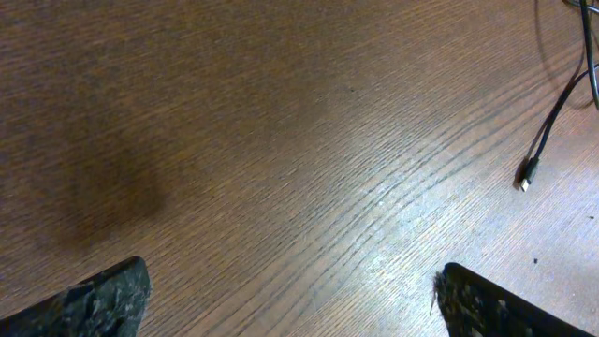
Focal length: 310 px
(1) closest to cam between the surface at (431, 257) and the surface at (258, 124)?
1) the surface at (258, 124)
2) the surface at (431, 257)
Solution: 1
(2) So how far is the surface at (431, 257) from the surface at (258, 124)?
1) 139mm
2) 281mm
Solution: 1
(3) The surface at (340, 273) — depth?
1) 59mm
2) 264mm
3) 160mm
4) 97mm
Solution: 3
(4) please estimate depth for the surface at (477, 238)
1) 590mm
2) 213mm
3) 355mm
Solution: 2
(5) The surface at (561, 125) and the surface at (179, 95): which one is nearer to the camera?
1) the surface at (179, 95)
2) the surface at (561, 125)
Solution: 1
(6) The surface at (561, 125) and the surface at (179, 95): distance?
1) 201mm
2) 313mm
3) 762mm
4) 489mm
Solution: 2
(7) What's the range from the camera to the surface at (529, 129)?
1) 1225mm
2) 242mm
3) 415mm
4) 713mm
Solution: 2
